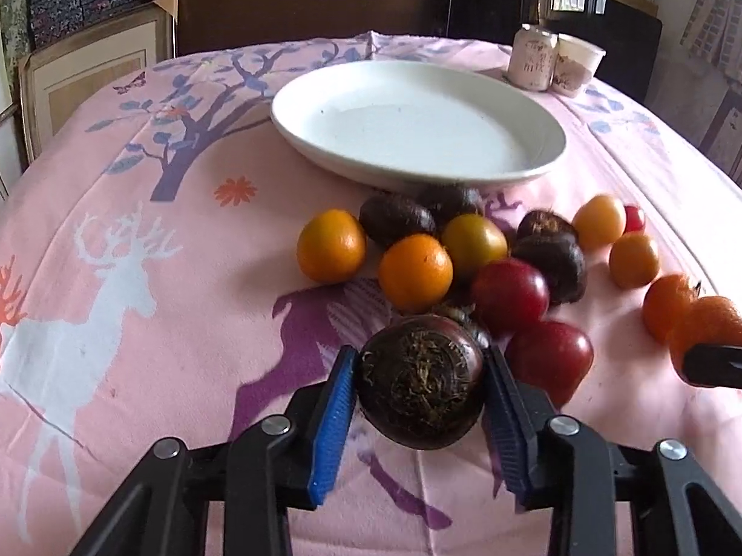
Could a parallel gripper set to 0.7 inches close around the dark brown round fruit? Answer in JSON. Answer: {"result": false}
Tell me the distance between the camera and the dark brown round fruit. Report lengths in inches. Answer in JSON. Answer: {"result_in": 3.9}
